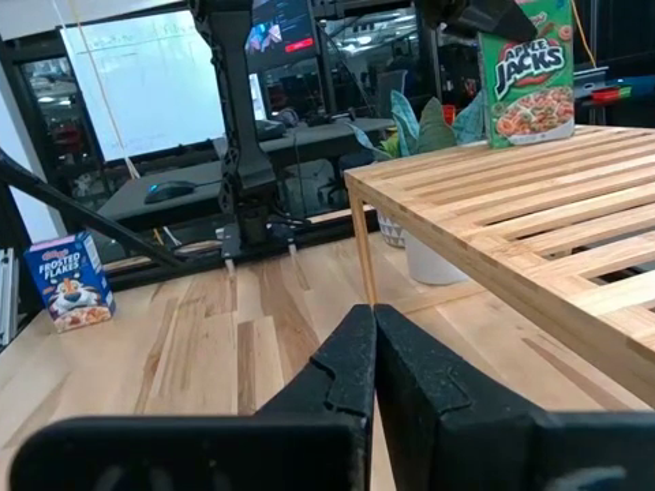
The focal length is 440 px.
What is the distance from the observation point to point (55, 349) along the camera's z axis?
0.577m

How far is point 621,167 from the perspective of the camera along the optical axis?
292 millimetres

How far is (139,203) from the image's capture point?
45.10 inches

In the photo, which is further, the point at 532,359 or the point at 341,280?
the point at 341,280

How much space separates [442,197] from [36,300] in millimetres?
682

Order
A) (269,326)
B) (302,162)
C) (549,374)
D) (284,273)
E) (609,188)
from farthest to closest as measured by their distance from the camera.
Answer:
(302,162) → (284,273) → (269,326) → (549,374) → (609,188)

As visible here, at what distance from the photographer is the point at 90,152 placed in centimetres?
347.3

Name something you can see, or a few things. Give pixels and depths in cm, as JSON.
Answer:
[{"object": "box", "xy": [528, 75], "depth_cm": 38.9}]

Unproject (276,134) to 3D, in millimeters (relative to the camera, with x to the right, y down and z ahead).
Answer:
(-146, -319, 1275)

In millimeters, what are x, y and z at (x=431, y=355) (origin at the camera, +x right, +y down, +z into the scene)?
(18, 19, 76)

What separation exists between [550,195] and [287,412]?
0.255 meters

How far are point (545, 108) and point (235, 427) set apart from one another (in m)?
0.437

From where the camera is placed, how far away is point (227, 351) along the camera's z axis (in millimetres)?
493

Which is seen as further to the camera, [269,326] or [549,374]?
[269,326]

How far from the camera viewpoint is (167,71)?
3369mm

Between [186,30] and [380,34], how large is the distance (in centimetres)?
144.9

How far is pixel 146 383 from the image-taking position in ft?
1.511

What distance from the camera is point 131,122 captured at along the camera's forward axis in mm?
3414
